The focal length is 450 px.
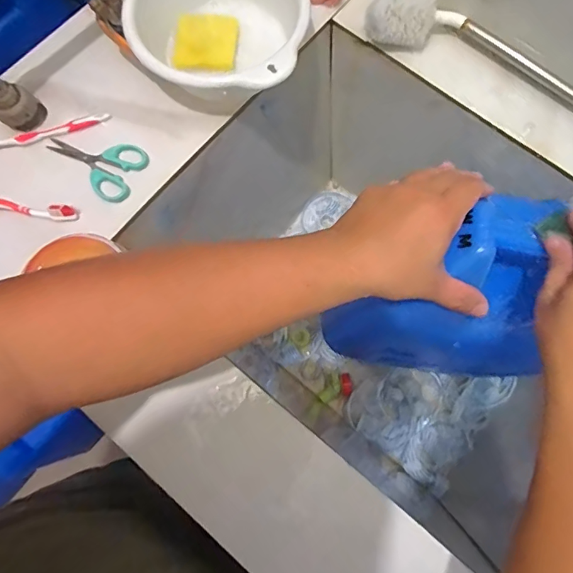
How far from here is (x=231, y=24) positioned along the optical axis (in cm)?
52.2

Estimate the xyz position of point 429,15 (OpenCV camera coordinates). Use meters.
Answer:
(0.168, -0.318, 0.490)

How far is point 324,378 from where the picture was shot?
850 mm

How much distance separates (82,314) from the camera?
10.36 inches

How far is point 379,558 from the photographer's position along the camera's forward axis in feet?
1.40

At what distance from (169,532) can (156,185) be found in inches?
14.15

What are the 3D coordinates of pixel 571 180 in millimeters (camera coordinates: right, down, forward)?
(312, -116, 468)

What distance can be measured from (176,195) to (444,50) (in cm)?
38.9

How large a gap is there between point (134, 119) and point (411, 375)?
2.139 feet

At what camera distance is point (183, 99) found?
1.743ft

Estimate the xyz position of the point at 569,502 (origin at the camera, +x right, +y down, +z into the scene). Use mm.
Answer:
(164, 124, 266)

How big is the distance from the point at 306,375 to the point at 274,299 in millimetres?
576

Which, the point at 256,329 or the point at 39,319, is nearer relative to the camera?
the point at 39,319

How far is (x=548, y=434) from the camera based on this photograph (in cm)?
28.7

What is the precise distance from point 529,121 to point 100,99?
52.7cm

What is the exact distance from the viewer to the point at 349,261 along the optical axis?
0.32m

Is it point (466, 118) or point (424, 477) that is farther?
point (424, 477)

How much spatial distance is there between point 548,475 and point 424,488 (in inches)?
23.15

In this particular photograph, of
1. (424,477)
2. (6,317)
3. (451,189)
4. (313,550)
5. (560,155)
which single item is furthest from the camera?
(424,477)

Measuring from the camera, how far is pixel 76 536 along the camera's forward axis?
0.38m

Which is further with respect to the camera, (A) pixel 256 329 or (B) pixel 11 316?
(A) pixel 256 329

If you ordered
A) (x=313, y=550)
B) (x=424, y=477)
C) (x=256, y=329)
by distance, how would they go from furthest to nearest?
(x=424, y=477)
(x=313, y=550)
(x=256, y=329)

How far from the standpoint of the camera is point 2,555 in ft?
1.10
